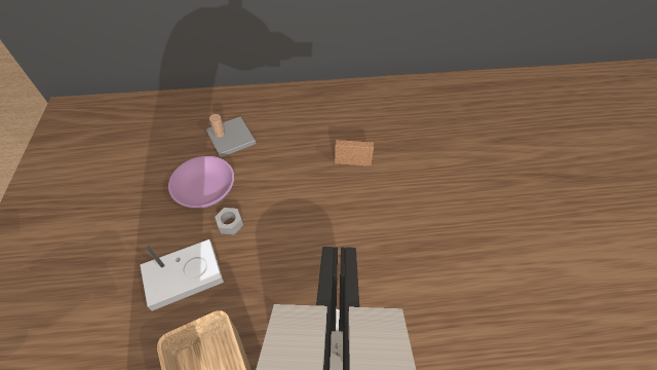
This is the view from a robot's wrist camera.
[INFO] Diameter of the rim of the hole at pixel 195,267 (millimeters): 29mm
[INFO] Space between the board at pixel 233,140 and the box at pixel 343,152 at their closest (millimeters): 133mm
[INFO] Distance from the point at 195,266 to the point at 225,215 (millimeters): 81mm
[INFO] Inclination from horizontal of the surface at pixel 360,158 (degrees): 90°
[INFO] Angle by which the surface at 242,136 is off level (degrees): 0°
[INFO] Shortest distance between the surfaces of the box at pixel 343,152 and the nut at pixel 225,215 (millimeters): 166mm
